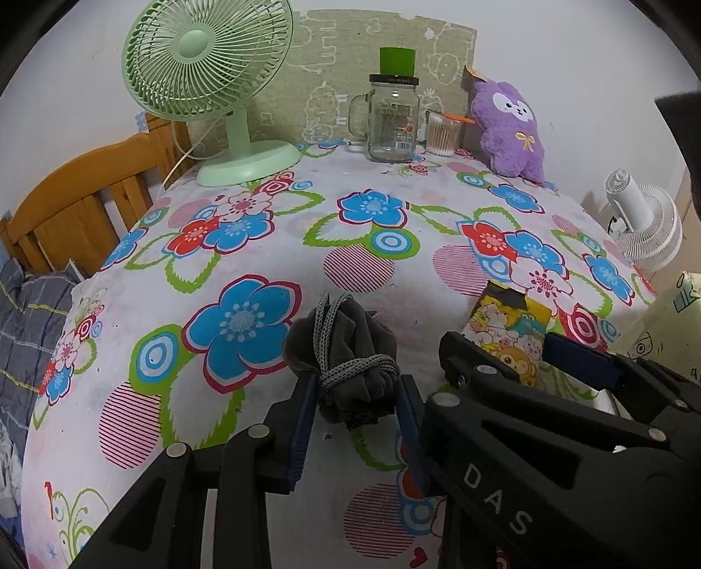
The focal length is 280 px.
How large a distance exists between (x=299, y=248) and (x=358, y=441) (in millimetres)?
161

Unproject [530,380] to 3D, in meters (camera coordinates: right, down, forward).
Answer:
(0.091, 0.046, 0.113)

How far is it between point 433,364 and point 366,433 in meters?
0.055

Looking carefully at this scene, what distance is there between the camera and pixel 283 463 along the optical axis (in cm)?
6.2

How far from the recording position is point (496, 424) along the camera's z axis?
5.4 cm

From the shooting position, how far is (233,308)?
0.182 m

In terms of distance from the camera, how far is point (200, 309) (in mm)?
181

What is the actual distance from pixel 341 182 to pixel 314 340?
266mm

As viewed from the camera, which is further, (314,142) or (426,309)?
(314,142)

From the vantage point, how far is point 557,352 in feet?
0.410

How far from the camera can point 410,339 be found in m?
0.163

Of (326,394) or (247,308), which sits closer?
(326,394)

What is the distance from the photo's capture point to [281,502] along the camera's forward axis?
95 mm

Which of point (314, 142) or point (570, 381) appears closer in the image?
point (570, 381)

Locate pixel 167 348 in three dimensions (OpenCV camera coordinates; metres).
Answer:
(-0.125, 0.040, 0.155)

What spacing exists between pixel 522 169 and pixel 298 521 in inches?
21.17

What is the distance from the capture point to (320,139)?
0.492 m
